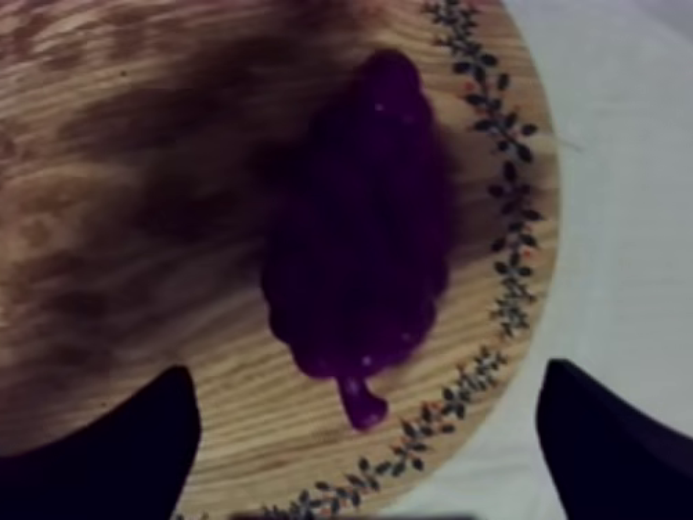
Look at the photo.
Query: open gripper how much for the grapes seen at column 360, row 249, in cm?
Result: 5.8 cm
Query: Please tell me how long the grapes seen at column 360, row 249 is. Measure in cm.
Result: Estimated 10.6 cm.
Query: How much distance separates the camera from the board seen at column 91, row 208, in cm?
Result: Roughly 17.7 cm.
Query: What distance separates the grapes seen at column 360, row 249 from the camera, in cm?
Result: I'd say 16.5 cm.
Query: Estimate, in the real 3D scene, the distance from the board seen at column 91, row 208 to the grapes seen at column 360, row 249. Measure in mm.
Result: Just about 103 mm.
